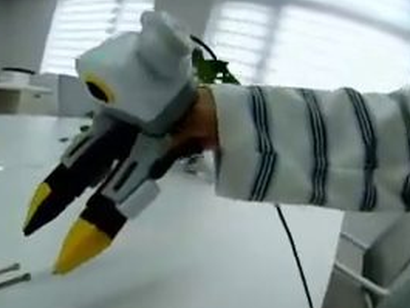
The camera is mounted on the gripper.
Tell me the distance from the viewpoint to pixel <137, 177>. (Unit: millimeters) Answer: 232 mm
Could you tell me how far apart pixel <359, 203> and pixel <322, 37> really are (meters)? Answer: 2.476 m
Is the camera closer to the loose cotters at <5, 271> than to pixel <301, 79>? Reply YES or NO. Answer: YES
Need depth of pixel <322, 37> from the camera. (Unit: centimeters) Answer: 239.3 cm
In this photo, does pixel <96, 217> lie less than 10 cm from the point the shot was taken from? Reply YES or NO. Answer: NO
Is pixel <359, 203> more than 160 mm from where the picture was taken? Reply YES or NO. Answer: YES
